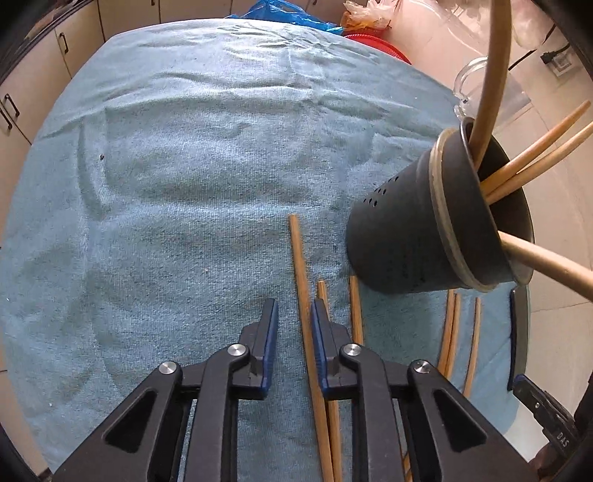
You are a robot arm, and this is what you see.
Query: What's the camera's distance to the surface at (x=127, y=383)?
Result: approx. 9.1cm
Query: How far away from the viewer does the dark grey utensil holder at (x=426, y=226) sit?
Result: approx. 8.2cm
Query: is the surface at (x=344, y=297) behind the surface at (x=333, y=390) depth-wise
Reply YES or NO.
Result: YES
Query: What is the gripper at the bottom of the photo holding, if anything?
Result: Nothing, its jaws are open
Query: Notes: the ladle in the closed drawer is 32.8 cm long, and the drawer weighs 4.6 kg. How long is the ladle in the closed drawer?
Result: The ladle is 32.8 cm long.
Query: Find the depth of the surface at (x=151, y=177).
Result: approx. 12.5cm
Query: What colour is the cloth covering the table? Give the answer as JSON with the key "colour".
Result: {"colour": "blue"}
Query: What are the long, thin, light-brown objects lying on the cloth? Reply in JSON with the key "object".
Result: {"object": "wooden sticks"}
